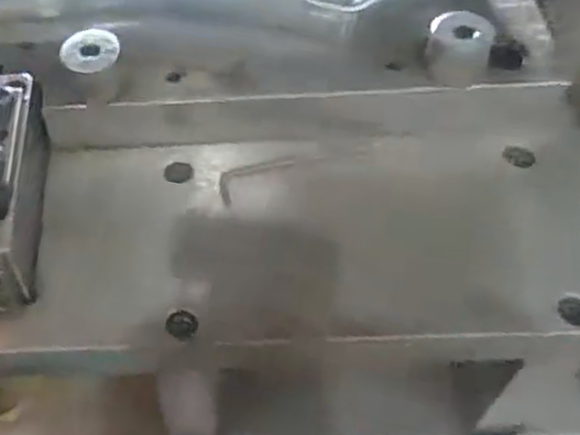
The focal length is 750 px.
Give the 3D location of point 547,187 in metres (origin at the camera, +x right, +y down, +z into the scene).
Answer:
(0.175, -0.022, 0.558)

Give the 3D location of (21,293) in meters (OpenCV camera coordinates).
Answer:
(-0.171, 0.049, 0.457)

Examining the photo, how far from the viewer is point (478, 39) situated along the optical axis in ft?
1.69

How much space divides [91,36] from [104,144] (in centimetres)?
7.8

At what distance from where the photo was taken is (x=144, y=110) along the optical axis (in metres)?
0.52

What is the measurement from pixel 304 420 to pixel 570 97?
32.9cm

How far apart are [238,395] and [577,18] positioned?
0.42m

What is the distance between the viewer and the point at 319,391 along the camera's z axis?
632 mm

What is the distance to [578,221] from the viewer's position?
55.2cm

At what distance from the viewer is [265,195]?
534 millimetres

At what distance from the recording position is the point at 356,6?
0.54 m

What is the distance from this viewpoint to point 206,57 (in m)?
0.53

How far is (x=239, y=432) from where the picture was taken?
2.064 ft

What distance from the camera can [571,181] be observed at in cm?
55.3

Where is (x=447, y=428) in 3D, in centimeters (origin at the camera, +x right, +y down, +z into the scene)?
(12.3, 17.1, 64.6)

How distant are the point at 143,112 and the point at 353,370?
0.27 m

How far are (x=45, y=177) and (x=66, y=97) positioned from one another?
0.06m
